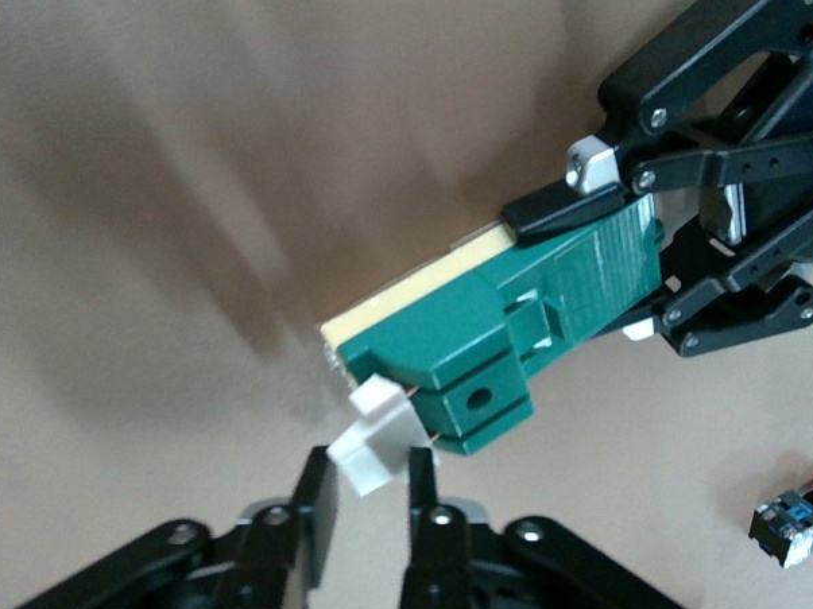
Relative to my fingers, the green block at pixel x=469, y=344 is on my right.
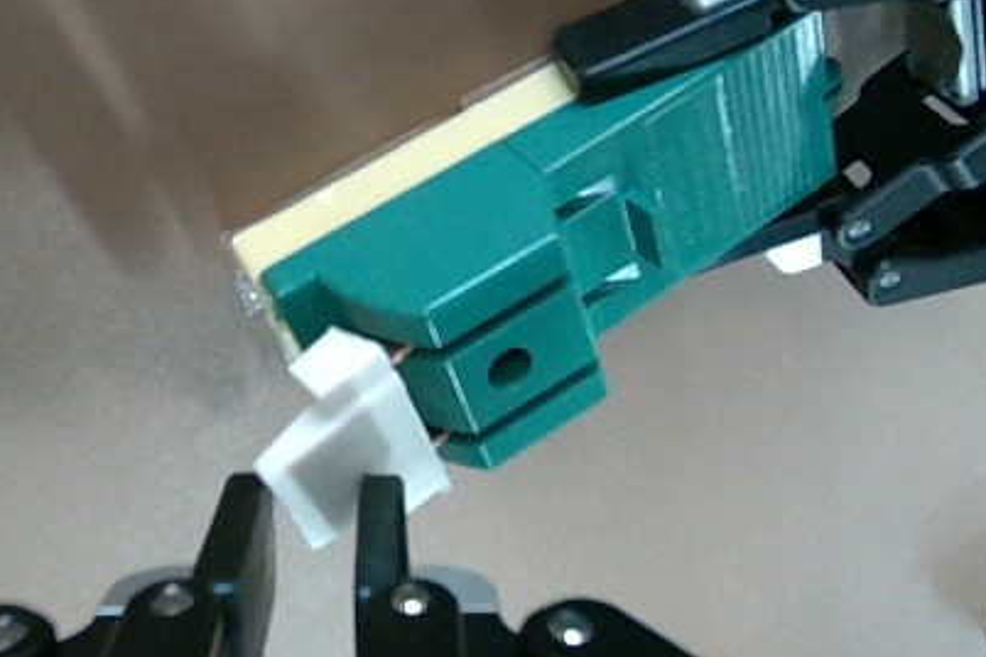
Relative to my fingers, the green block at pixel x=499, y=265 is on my right.
